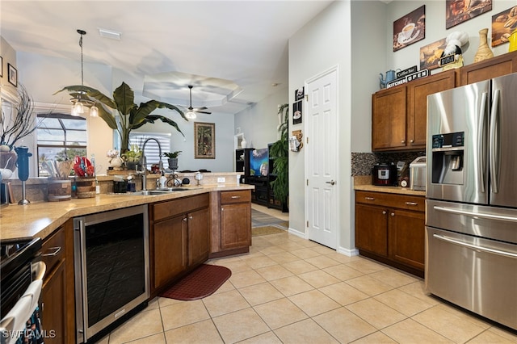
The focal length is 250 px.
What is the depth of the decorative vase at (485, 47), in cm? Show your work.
Edge pixels: (480, 30), (486, 59)
Real size ~ 29.4 cm
Apparent size = sqrt((486 - 480)**2 + (59 - 30)**2) = 30 px
Distance from the camera = focal length * real size / apparent size = 250 * 29.4 / 30 = 245.0 cm
